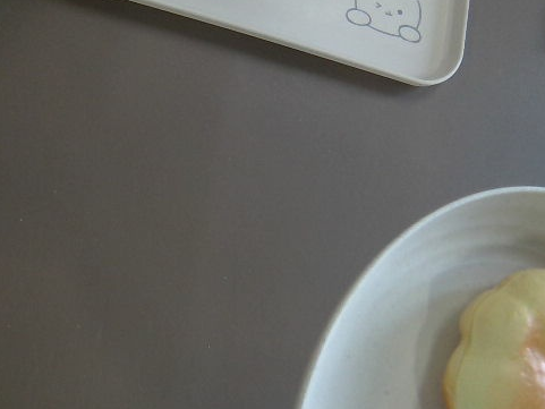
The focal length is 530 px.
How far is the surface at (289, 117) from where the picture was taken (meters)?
0.353 m
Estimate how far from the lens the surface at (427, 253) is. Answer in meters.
0.185 m
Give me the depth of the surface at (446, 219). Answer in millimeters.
183 mm
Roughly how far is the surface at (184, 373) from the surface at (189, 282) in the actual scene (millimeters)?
54 mm
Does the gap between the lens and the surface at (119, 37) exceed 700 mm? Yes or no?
No
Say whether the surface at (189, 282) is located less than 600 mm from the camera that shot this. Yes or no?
Yes
